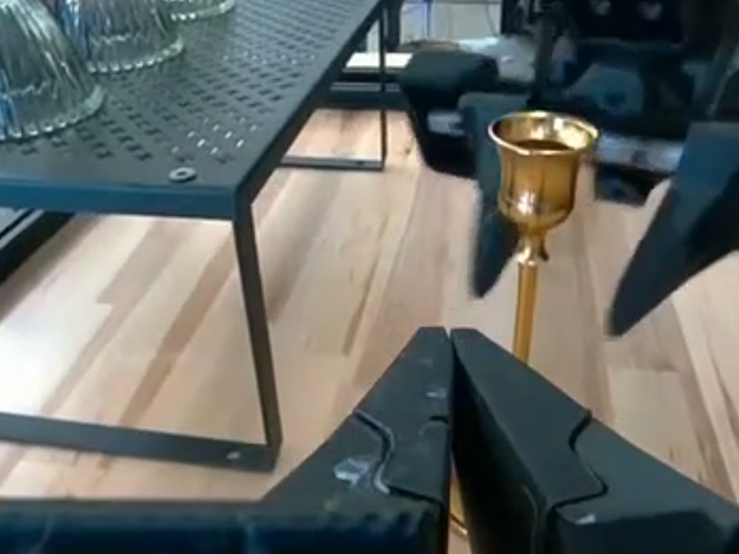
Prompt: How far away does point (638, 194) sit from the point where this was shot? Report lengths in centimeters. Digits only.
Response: 25.7

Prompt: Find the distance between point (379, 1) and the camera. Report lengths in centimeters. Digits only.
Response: 45.8

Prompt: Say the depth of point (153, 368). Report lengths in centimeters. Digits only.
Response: 36.5

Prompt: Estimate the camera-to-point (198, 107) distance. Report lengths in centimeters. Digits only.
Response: 30.0

